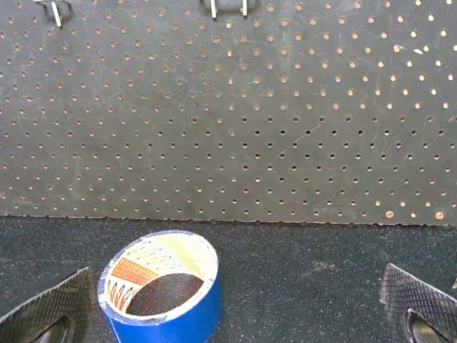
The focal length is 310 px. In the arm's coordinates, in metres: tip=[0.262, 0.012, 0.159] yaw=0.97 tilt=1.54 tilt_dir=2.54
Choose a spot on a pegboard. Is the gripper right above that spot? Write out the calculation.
Pegboard: at (240, 113)
Spot straight below the gripper: below the picture
Offset right in the picture ≈ -0.004 m
Offset up in the picture ≈ 0.234 m
Picture right, in the arm's axes = (cos(yaw), sin(yaw)) = (cos(0.97), sin(0.97)) = (0.565, 0.825)
Picture up, in the arm's axes = (-sin(yaw), cos(yaw)) = (-0.825, 0.565)
Move = offset right × picture right + offset up × picture up = -0.004 × (0.565, 0.825) + 0.234 × (-0.825, 0.565) = (-0.195, 0.129) m
Goal = tip + move = (0.262, 0.012) + (-0.195, 0.129) = (0.067, 0.141) m
Length of the move = √((-0.195)² + 0.129²) = 0.234 m
Lined up (within 0.02 m)? 0.234 ≥ 0.02, so no
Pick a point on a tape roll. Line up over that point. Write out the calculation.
Tape roll: at (162, 285)
Spot straight below the gripper: below the picture
Offset right in the picture ≈ -0.079 m
Offset up in the picture ≈ 0.126 m
Picture right, in the arm's axes = (cos(yaw), sin(yaw)) = (cos(0.97), sin(0.97)) = (0.565, 0.825)
Picture up, in the arm's axes = (-sin(yaw), cos(yaw)) = (-0.825, 0.565)
Move = offset right × picture right + offset up × picture up = -0.079 × (0.565, 0.825) + 0.126 × (-0.825, 0.565) = (-0.149, 0.006) m
Goal = tip + move = (0.262, 0.012) + (-0.149, 0.006) = (0.113, 0.018) m
Length of the move = √((-0.149)² + 0.006²) = 0.149 m
Lined up already (within 0.02 m)? 0.149 ≥ 0.02, so no
